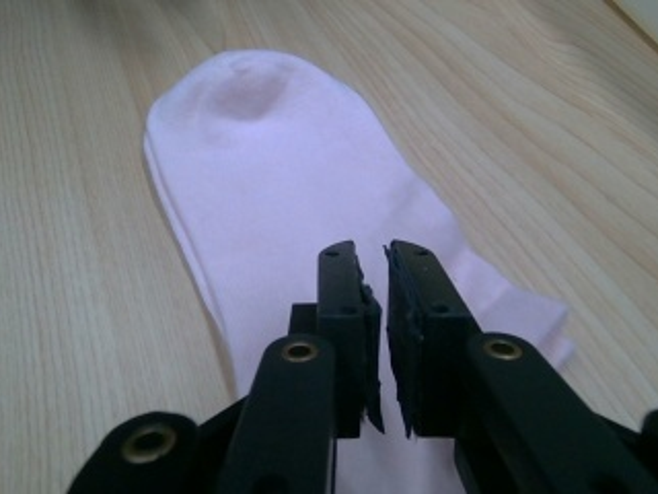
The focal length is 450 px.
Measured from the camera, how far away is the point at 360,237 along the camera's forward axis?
0.498 ft

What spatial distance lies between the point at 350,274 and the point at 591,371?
99 mm

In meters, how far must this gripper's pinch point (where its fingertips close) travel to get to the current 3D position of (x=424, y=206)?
0.058

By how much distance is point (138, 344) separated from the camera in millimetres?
134

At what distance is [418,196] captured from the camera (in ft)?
0.533

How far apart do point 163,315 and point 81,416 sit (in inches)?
1.36

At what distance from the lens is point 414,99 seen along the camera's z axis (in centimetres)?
19.1

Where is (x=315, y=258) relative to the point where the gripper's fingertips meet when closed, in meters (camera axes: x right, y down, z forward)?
(-0.015, -0.003, 0.037)

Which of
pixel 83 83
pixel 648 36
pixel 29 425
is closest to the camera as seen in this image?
pixel 29 425

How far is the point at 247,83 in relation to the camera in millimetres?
180

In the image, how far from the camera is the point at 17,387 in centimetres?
12.7

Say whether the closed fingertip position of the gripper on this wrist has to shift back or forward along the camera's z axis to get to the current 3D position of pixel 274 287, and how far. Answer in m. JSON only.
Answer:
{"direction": "forward", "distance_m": 0.033}

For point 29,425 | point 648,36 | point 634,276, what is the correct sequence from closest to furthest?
point 29,425 → point 634,276 → point 648,36

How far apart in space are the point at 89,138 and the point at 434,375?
16.7 cm

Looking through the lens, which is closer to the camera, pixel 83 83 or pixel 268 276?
pixel 268 276

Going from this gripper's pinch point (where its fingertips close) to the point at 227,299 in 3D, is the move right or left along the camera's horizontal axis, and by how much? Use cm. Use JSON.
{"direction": "left", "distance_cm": 4.2}

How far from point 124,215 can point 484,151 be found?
0.138 metres

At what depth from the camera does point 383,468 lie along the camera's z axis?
0.340 feet

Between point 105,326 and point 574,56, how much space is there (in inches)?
9.02

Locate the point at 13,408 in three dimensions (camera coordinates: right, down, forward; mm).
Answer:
(-88, 45, 124)

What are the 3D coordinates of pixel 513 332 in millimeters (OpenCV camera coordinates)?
(57, 27, 138)

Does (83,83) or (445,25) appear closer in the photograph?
(83,83)

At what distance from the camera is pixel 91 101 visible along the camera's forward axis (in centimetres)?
18.6

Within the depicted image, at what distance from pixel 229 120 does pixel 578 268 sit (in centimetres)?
14.0

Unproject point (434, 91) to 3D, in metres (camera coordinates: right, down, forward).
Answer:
(0.046, -0.068, 0.194)

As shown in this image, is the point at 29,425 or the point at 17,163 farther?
the point at 17,163

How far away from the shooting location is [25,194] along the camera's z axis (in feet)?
0.529
